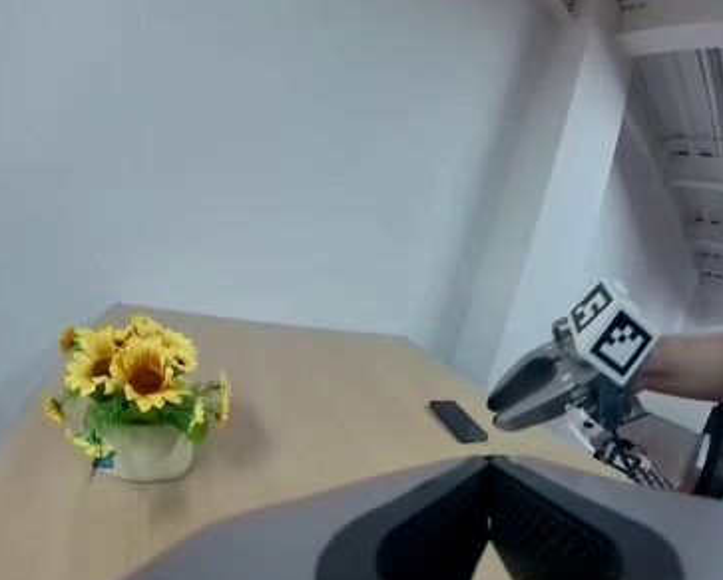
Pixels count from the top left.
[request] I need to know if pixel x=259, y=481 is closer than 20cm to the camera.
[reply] nope
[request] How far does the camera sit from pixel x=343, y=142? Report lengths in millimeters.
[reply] 977mm
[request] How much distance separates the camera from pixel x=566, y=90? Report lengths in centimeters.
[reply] 102.7cm
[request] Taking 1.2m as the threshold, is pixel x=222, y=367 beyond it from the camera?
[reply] nope
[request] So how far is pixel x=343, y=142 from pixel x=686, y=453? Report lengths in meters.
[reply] 4.063m
